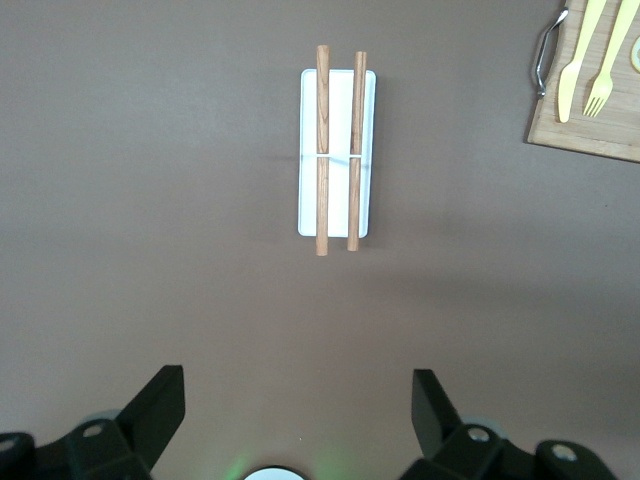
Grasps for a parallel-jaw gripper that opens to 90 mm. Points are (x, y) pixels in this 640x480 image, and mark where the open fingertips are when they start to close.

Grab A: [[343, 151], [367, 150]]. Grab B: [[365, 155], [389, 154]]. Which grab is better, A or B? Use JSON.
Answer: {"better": "A", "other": "finger_hits_object"}

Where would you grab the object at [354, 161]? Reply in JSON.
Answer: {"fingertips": [[341, 156], [368, 157]]}

